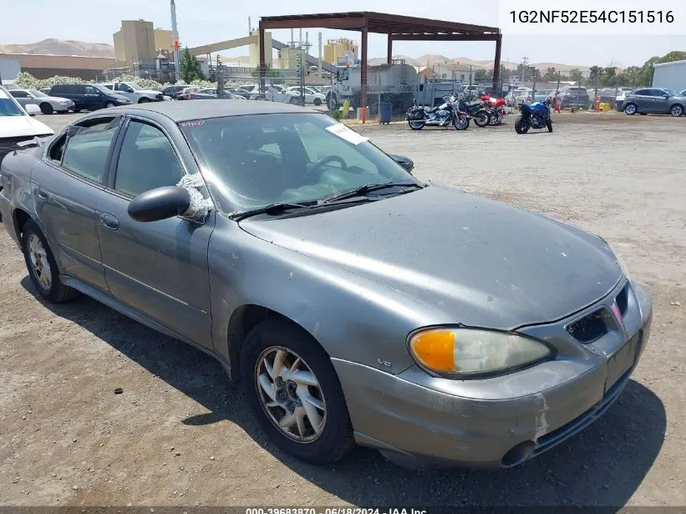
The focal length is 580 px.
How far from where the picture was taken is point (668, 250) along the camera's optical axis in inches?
231

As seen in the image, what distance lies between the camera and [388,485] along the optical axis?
8.63 ft

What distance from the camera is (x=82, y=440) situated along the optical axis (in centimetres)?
300

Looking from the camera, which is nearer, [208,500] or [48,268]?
[208,500]

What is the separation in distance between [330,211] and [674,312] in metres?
2.94

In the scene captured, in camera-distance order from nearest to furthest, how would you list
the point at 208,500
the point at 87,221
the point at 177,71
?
the point at 208,500, the point at 87,221, the point at 177,71

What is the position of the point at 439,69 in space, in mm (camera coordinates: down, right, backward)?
(-18462, 9558, -57283)

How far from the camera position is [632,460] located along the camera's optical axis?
2765mm

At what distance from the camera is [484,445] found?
7.10 feet

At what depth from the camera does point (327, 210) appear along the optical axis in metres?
3.08

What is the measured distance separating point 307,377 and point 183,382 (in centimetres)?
131

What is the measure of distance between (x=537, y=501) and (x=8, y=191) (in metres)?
4.63

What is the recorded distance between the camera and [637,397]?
3.28 meters

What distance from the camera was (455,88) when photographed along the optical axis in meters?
33.3

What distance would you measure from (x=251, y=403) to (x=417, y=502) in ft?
3.13

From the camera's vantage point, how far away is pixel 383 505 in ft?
8.23

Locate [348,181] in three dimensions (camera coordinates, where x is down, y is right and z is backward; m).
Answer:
(-0.45, 0.03, -3.51)

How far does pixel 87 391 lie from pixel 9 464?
68 centimetres

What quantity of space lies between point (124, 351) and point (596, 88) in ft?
121

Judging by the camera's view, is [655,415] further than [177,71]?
No

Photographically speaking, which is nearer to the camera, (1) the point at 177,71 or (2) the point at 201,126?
(2) the point at 201,126

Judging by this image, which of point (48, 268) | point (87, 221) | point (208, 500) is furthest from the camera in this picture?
point (48, 268)

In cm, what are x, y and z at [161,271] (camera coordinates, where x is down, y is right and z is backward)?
(8, -102, -326)
